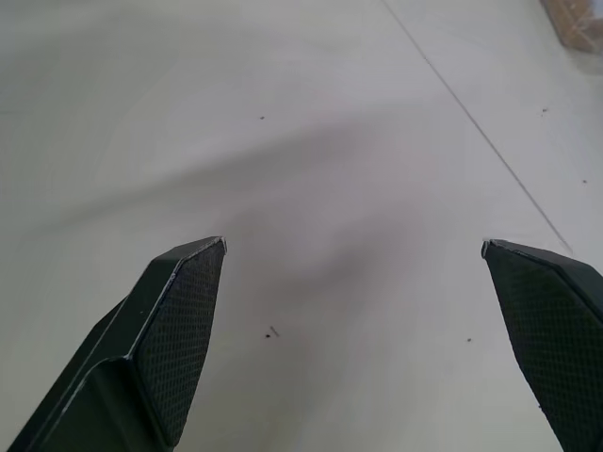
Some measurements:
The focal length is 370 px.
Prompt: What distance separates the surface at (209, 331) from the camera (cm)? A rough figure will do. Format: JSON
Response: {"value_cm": 9}

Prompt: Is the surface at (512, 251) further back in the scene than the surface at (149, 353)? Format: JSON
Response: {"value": true}

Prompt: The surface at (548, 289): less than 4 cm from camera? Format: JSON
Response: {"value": false}

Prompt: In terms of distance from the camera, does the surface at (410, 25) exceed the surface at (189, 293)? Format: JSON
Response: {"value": true}

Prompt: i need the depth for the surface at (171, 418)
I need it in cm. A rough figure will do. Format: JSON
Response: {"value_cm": 7}

